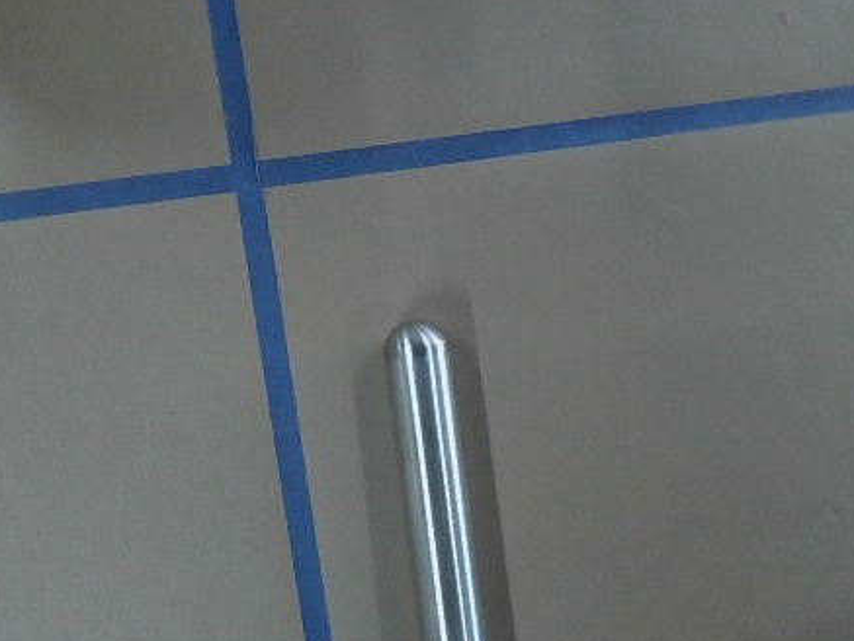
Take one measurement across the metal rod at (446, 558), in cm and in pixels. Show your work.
Actual size: about 2.1 cm
Opposite edges: (414, 562), (471, 555)
Apparent size = sqrt((471 - 414)^2 + (562 - 555)^2) = 57 px
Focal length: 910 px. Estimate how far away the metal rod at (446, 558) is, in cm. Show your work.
Depth = focal length * actual size / apparent size = 910 * 2.1 / 57 = 33.5 cm
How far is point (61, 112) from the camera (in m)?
0.316
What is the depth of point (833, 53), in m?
0.342
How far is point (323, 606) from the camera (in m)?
0.338
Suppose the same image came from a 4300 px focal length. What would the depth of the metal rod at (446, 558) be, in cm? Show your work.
Depth = focal length * actual size / apparent size = 4300 * 2.1 / 57 = 158.4 cm
